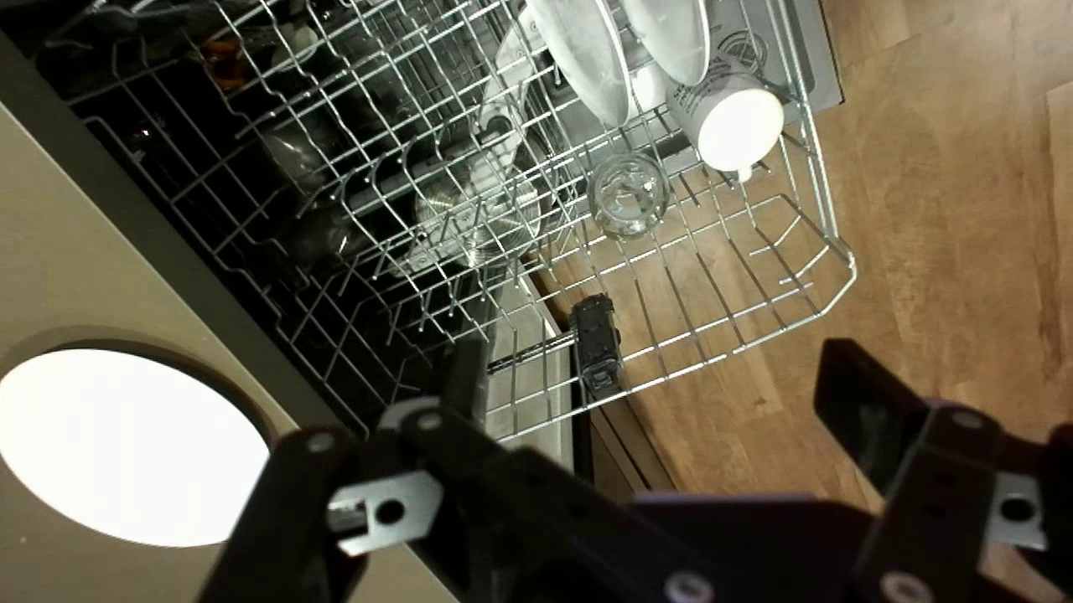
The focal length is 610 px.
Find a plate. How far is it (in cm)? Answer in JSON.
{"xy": [601, 64], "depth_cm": 52.5}
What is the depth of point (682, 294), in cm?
145.6
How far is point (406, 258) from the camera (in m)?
0.760
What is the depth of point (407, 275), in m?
0.755
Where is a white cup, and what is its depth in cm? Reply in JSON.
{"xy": [724, 110], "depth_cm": 54.5}
